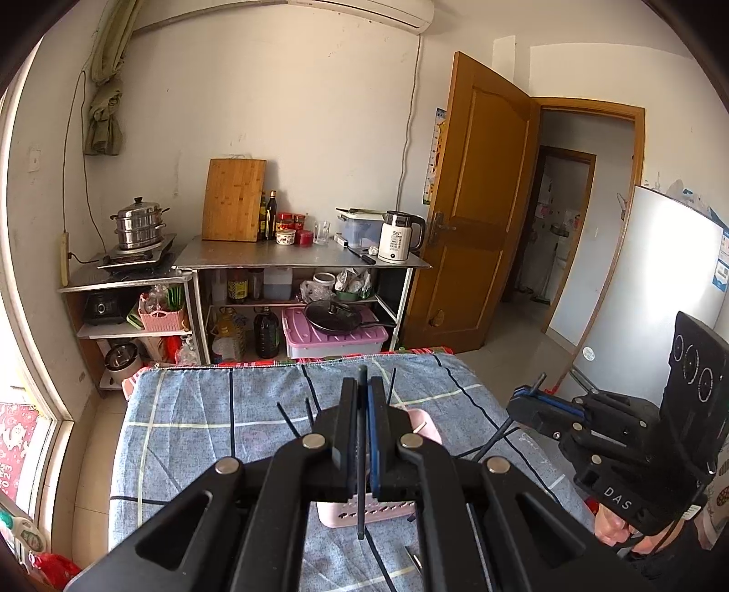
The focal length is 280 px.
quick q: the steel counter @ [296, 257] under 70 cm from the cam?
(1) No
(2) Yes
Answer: 1
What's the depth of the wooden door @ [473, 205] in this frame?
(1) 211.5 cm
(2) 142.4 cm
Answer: 2
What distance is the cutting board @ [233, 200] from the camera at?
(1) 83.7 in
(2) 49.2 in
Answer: 2
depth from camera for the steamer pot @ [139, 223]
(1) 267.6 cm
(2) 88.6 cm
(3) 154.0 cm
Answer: 2
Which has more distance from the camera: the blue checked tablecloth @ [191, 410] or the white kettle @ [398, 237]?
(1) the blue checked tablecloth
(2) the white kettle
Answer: 2
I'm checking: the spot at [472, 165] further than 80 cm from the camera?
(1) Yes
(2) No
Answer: 1
